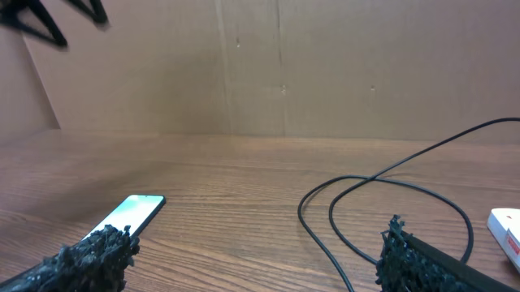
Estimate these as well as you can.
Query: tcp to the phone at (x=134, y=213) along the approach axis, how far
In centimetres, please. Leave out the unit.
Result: 26.2
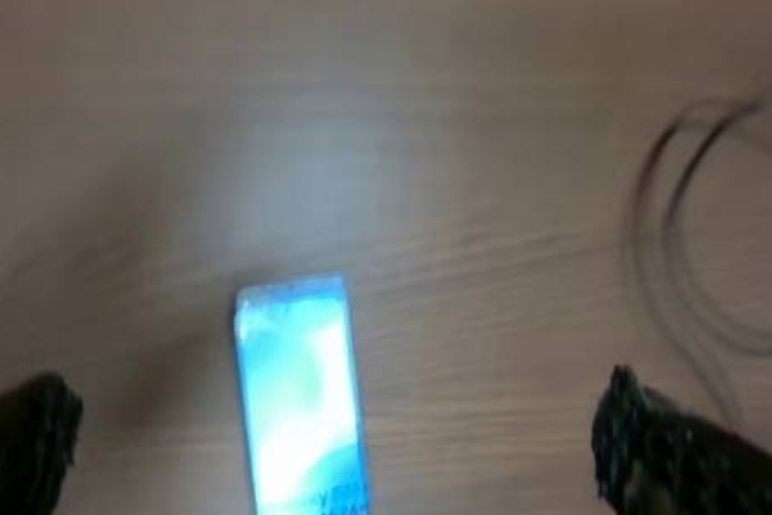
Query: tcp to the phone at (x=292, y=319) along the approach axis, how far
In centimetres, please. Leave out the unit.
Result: 21.9
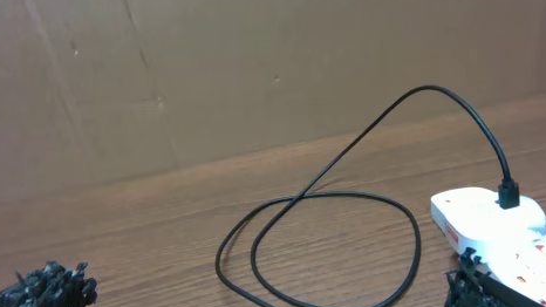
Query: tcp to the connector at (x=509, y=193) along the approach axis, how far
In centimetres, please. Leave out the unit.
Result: 18.1
